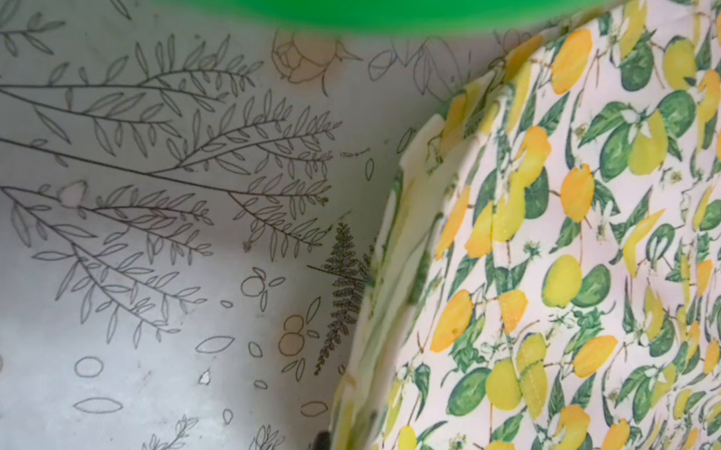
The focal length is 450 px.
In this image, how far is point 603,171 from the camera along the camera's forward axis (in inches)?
7.18

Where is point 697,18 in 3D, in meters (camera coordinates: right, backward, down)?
(0.144, -0.190, -0.083)

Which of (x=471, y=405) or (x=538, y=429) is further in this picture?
(x=538, y=429)

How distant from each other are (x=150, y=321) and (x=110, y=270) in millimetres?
17

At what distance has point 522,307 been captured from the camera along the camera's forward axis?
0.179 meters

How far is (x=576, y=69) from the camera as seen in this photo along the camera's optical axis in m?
0.159

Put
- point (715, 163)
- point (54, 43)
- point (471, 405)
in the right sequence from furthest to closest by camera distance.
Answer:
point (715, 163)
point (471, 405)
point (54, 43)

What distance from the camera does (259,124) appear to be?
4.48 inches

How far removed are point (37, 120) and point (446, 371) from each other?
0.472ft

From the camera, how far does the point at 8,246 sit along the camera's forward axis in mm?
94

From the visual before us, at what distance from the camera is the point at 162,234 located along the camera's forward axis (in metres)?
0.110

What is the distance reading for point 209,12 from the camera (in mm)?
100

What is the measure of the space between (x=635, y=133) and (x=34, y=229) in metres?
0.210

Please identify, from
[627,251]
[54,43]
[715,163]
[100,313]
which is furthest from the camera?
[715,163]

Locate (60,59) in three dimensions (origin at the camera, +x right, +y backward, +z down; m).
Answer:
(-0.063, -0.089, -0.032)

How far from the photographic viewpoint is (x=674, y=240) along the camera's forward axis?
0.743ft

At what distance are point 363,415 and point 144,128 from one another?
7.6 centimetres

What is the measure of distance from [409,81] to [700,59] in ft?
0.507

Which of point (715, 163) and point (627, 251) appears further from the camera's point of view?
point (715, 163)

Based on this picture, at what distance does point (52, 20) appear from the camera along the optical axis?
86 mm

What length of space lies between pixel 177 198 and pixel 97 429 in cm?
6.0

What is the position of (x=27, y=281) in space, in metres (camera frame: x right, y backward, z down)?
(-0.075, -0.098, 0.012)

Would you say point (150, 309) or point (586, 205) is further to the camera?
point (586, 205)
